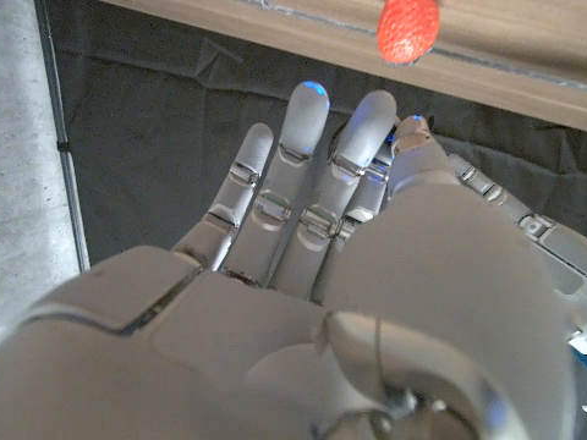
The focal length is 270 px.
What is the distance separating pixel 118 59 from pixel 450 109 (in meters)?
0.764

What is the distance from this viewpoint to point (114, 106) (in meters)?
0.700

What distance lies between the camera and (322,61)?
59.6 centimetres

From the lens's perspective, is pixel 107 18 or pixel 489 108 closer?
pixel 489 108

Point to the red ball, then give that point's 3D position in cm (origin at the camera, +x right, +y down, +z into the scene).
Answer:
(406, 28), at (7.9, -12.3, 19.1)

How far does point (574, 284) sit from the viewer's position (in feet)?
0.780

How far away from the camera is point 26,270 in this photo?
2.615 feet

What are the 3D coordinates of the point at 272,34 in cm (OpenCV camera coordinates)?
(-3.4, -28.1, 45.8)

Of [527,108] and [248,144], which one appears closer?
[248,144]

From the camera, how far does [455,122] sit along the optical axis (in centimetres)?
58.8

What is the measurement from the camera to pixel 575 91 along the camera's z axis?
307 mm

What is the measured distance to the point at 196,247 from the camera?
11.3 cm

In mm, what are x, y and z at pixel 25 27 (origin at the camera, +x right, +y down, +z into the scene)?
(-612, -405, 655)

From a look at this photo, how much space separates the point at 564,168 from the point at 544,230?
1.591 feet

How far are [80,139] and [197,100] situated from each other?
358mm

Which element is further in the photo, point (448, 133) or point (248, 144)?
point (448, 133)

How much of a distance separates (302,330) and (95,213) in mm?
953

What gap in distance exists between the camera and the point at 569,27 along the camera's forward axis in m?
0.183
